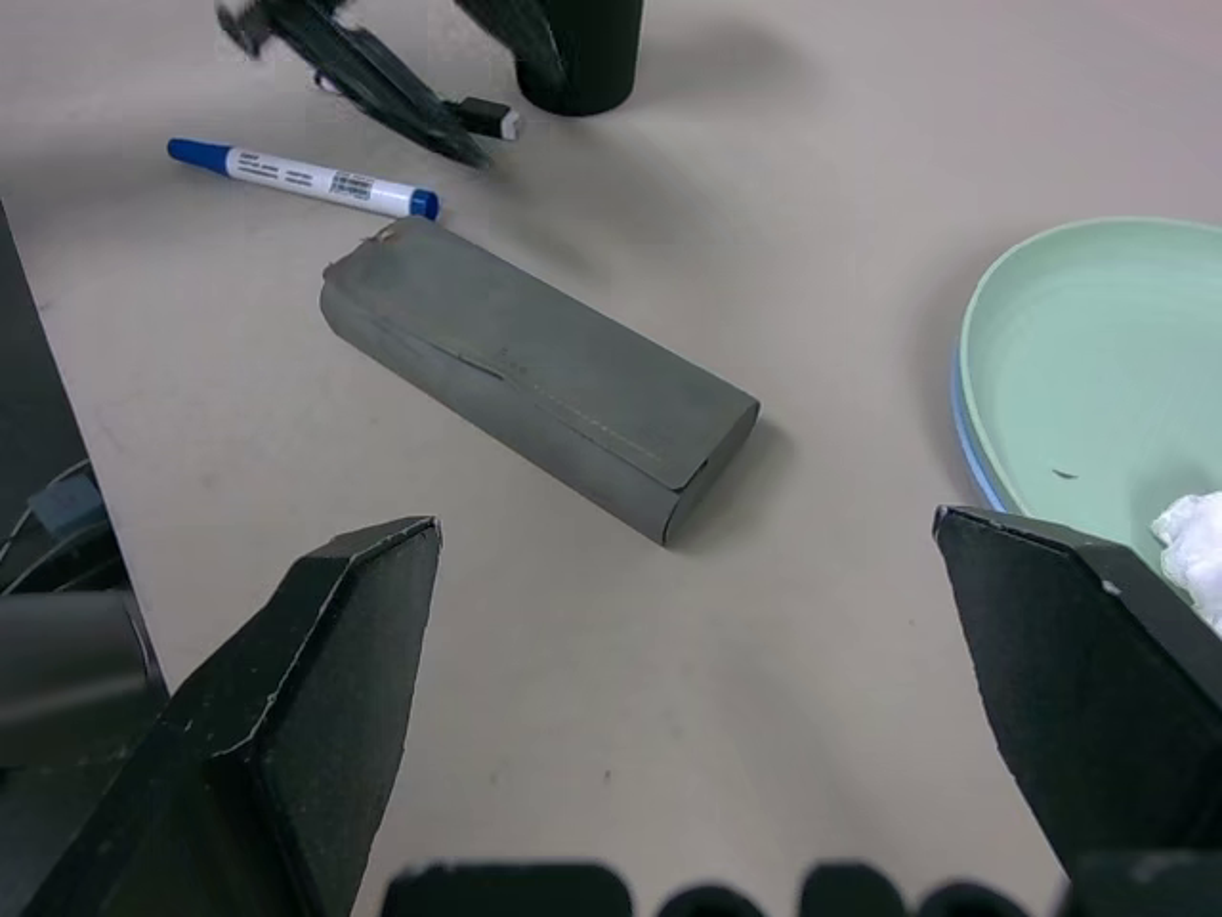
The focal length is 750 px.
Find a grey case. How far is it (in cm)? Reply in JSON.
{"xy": [638, 428], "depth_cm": 22.4}
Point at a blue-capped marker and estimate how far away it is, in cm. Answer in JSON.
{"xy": [392, 199], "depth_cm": 30.2}
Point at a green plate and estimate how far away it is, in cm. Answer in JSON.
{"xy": [1093, 325], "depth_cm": 28.4}
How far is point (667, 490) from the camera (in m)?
0.217
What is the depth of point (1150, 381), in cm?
27.2
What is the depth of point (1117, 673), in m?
0.069
